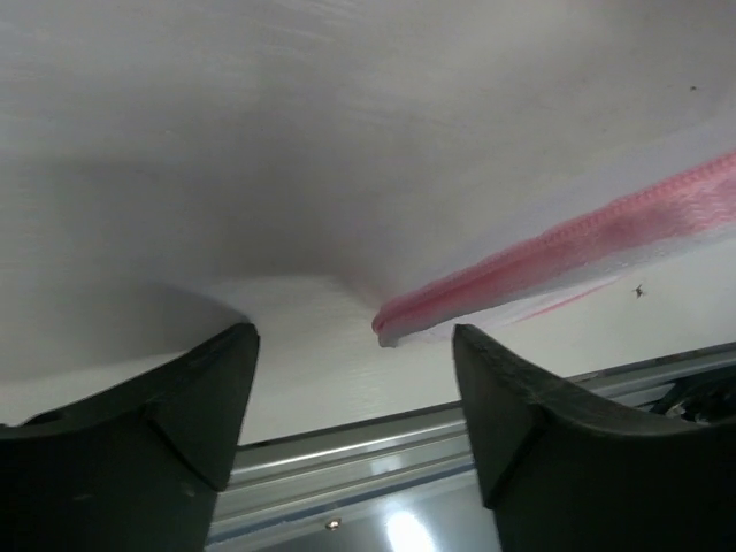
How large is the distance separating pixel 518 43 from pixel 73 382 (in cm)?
16.1

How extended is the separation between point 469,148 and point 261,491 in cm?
18.8

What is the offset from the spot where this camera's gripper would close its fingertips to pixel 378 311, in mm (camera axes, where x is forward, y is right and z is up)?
(20, 9, 5)

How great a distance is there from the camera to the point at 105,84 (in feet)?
0.296

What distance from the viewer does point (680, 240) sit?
0.211 m

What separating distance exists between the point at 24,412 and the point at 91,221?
7.2cm

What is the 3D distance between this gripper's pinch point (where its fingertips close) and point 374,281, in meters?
0.020

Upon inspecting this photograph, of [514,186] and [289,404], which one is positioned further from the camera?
[289,404]

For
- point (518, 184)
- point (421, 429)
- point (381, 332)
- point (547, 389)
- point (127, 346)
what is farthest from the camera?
point (421, 429)

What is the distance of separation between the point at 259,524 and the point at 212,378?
176mm

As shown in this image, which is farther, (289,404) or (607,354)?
(607,354)

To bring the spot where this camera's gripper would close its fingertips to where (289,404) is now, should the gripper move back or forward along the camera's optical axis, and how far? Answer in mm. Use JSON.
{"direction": "forward", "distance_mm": 35}

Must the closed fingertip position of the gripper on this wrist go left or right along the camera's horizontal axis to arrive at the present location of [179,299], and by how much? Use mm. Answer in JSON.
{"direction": "left", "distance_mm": 50}

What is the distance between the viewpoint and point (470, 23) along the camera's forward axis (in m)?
0.112

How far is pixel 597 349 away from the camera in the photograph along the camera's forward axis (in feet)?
0.893

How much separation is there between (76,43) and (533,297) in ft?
0.601

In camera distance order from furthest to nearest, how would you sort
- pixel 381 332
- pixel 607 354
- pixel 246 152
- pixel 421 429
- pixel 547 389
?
1. pixel 607 354
2. pixel 421 429
3. pixel 381 332
4. pixel 246 152
5. pixel 547 389

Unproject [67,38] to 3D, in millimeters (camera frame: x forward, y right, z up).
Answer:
(83, -57, 46)

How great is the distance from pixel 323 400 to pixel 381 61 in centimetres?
13.6

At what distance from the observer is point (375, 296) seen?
16.4 centimetres

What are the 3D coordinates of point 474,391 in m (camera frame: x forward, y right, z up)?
(0.123, 0.028, -0.030)

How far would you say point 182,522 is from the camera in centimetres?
9.3

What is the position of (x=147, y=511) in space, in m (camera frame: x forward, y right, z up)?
(0.079, -0.040, -0.041)

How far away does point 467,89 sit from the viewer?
12.3cm

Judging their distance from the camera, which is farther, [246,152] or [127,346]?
[127,346]

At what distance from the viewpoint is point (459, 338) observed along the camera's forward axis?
0.475 feet

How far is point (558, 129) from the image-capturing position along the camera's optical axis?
14.6cm
